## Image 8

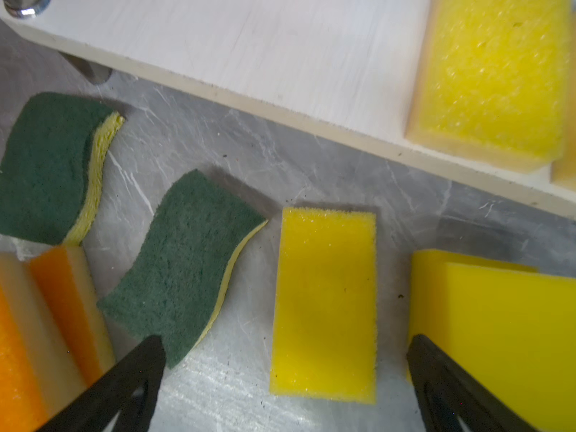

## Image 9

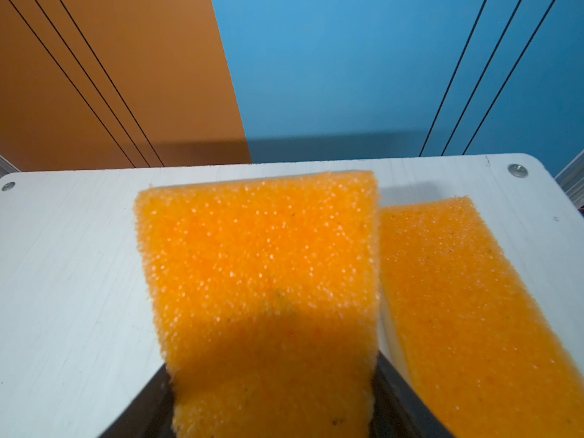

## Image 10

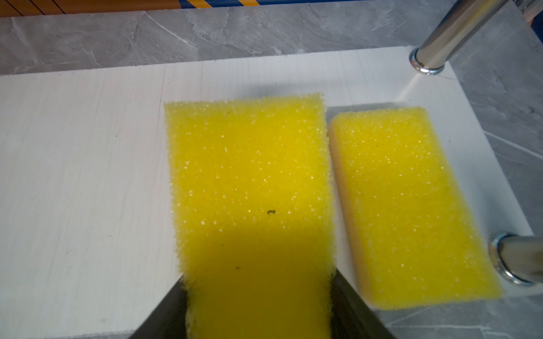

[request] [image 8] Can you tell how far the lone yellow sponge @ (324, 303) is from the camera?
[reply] It's 16.2 centimetres away.
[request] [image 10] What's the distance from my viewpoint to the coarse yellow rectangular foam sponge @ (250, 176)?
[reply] Somewhere near 7.9 centimetres.
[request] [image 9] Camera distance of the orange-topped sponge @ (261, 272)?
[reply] Around 6.7 centimetres.
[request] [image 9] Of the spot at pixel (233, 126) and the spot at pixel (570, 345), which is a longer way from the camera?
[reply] That would be the spot at pixel (233, 126).
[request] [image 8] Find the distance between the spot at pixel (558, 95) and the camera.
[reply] Looks like 12.1 centimetres.
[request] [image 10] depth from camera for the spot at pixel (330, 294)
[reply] Looks like 8.4 centimetres.
